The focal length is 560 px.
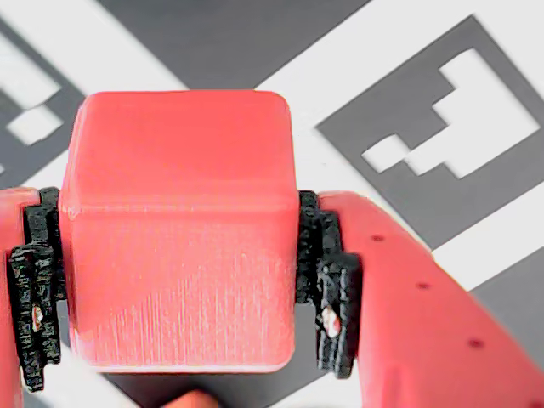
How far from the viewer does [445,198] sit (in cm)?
10.8

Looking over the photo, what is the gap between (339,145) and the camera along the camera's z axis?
0.333ft

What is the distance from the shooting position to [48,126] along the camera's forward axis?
0.096m

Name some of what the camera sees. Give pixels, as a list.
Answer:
- red cube (178, 229)

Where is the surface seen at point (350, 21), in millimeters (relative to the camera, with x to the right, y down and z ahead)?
(10, -30, 91)

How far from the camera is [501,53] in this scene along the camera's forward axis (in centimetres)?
9.6

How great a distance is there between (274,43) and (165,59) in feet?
0.060

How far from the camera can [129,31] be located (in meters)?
0.090

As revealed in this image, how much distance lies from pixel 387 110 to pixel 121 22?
0.157 ft

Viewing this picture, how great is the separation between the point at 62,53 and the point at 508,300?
102 mm

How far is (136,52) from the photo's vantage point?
0.299 ft

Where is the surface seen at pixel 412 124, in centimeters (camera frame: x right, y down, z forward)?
(2.2, -1.4, 10.1)

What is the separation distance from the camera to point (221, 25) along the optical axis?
90 mm

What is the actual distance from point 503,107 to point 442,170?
1.6 centimetres

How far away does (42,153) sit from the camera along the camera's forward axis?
98mm
